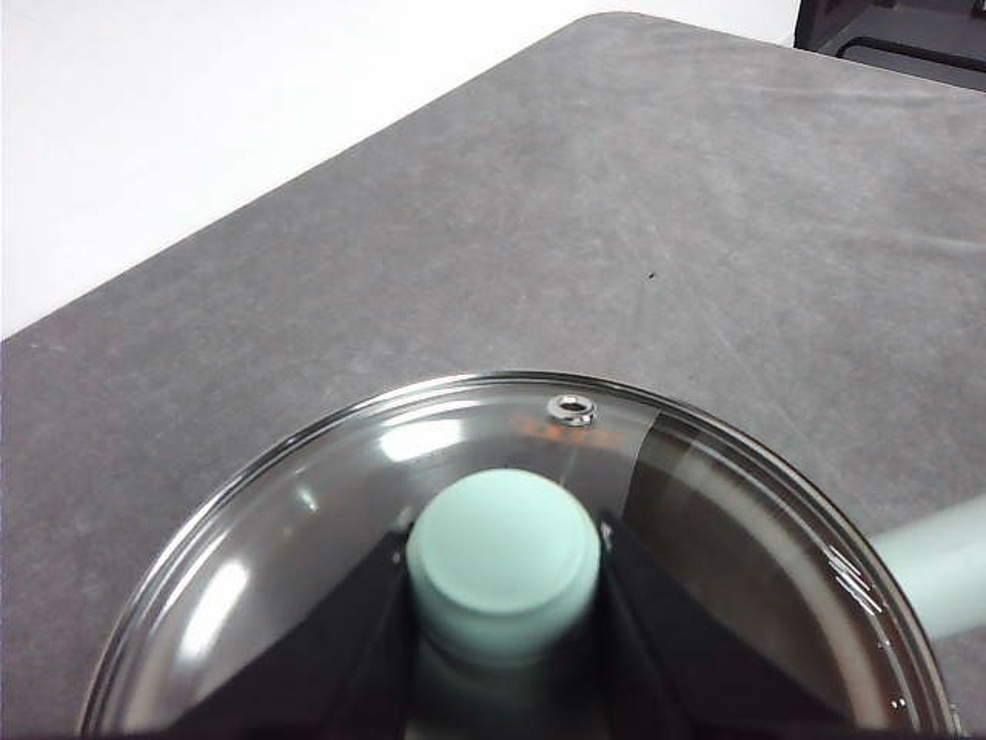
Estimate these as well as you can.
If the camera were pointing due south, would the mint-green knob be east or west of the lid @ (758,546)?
East
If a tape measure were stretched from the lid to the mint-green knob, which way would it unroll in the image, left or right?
Left
